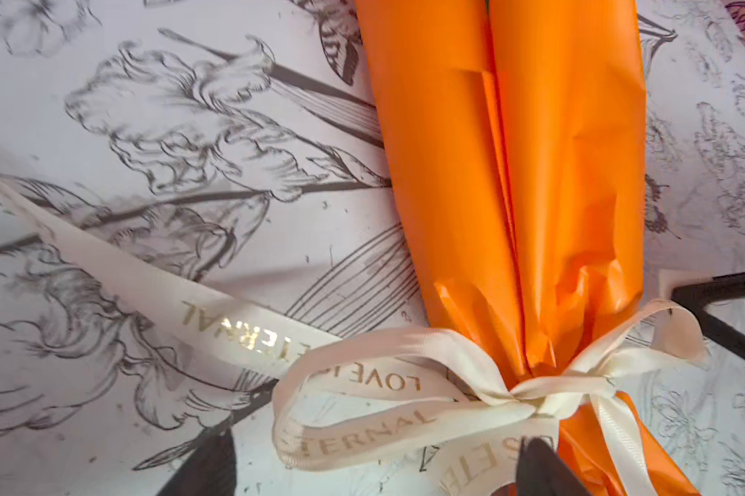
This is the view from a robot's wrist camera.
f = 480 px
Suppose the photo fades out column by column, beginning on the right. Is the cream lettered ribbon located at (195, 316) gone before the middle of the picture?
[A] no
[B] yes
[A]
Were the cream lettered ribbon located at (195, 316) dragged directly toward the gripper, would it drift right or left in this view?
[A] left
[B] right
[B]
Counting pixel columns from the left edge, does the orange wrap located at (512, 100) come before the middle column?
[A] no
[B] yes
[A]
